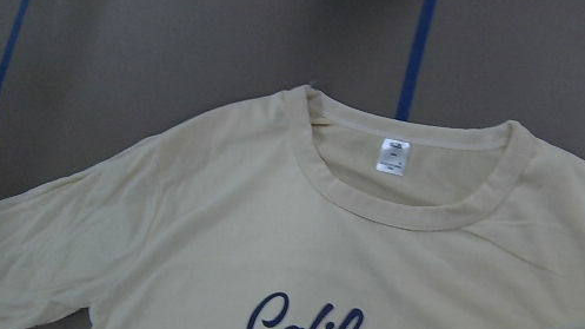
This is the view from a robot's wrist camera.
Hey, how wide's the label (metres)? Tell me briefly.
0.022 m wide.
